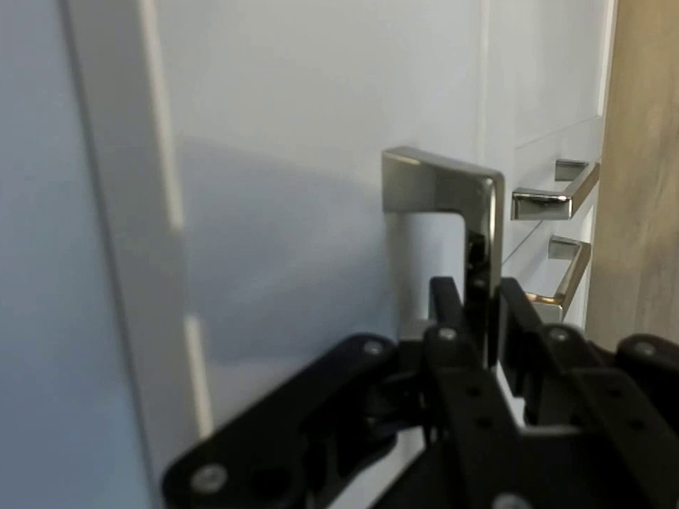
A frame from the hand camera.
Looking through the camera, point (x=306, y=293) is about 12.5 cm away.
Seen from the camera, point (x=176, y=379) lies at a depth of 10.1 cm.
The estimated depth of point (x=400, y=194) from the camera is 14.7 cm.
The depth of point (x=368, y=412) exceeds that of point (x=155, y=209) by 2.9 cm.
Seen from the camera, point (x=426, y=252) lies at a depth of 18.0 cm.
